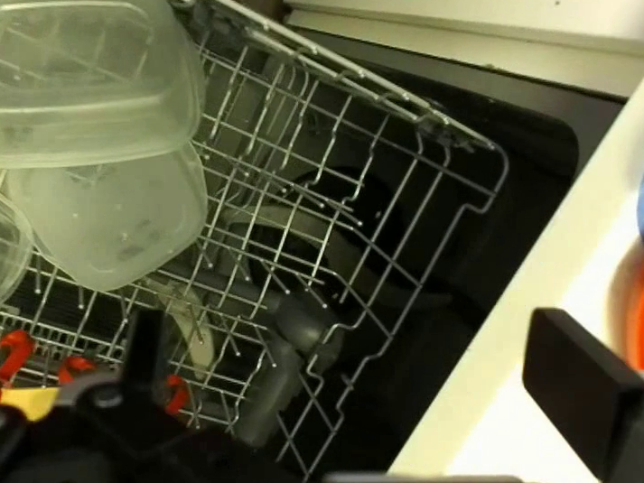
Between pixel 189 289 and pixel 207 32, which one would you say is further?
pixel 189 289

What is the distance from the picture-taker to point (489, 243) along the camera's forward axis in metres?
0.575

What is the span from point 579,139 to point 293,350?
0.368 metres

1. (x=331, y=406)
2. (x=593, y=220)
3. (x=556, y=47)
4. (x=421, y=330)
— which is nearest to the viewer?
(x=593, y=220)

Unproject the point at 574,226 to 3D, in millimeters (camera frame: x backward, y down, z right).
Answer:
(-381, -8, 134)

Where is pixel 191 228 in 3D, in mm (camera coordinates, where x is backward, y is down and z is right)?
(-600, -12, -121)

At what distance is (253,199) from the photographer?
0.719 metres

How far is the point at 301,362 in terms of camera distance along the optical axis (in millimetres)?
718

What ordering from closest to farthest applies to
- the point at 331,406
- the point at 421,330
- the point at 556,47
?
the point at 556,47 → the point at 421,330 → the point at 331,406

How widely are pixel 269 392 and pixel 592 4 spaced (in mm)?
474

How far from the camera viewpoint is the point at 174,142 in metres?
0.557

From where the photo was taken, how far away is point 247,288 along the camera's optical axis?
717 millimetres

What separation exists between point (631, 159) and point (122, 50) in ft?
1.260

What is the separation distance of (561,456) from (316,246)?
1.265 feet

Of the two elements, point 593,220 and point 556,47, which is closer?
point 593,220

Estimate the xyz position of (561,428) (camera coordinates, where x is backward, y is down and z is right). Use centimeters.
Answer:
(-15.3, 4.1, 5.2)

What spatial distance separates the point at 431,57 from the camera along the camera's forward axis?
0.653m

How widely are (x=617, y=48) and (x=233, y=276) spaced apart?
40.4cm

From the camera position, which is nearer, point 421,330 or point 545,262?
point 545,262

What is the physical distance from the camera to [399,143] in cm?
69.8

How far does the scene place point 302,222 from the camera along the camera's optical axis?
0.738 metres

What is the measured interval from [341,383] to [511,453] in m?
0.298

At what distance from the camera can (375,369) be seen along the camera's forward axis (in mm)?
648
